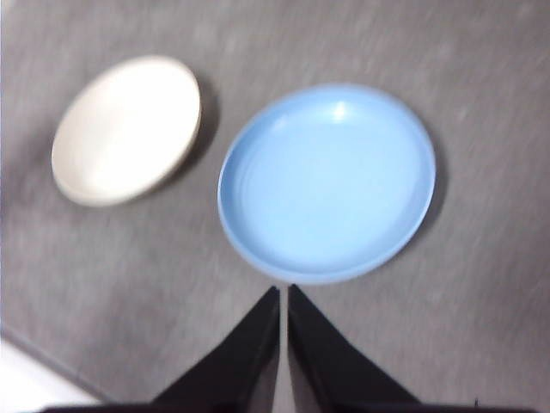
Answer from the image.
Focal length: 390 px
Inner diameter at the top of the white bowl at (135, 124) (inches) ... 7in
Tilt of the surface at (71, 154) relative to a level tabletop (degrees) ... 31°
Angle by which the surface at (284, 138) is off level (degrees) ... 5°
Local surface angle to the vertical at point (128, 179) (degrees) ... 85°
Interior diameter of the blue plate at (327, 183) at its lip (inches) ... 7in
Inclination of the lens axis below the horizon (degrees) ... 60°
